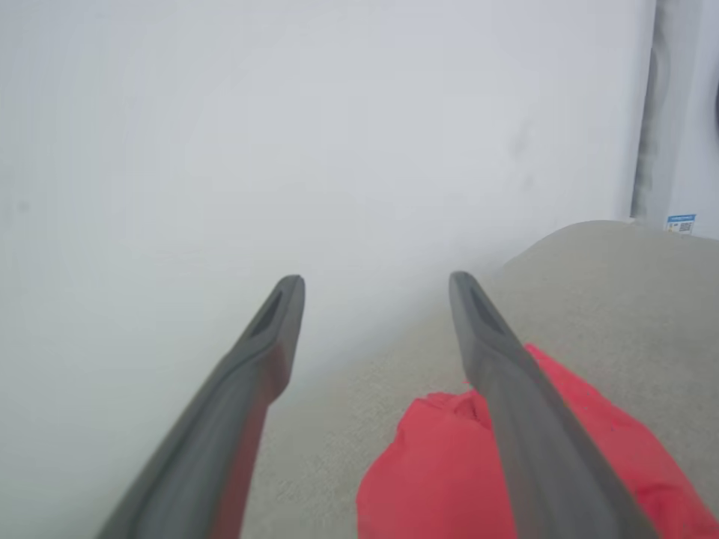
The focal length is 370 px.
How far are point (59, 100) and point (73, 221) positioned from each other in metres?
0.117

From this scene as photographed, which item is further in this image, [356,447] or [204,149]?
[204,149]

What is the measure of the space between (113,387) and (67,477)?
0.136 m

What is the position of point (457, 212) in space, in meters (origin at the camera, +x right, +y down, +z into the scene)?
(0.162, -0.095, 0.596)

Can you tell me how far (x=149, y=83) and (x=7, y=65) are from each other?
0.113 meters

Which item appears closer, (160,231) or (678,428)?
(678,428)

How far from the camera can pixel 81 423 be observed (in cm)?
46.2

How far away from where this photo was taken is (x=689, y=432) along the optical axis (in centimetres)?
26.1

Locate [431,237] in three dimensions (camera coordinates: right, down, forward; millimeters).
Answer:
(117, -53, 588)

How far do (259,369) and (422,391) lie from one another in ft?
1.061

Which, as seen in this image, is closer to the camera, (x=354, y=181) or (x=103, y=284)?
(x=103, y=284)

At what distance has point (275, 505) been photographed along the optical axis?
304mm

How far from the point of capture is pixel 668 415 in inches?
10.94

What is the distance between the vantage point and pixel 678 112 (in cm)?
72.1

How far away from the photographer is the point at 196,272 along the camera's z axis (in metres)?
0.457

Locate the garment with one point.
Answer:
(440, 479)

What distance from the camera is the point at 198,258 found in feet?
1.484

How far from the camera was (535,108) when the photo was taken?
0.592 m
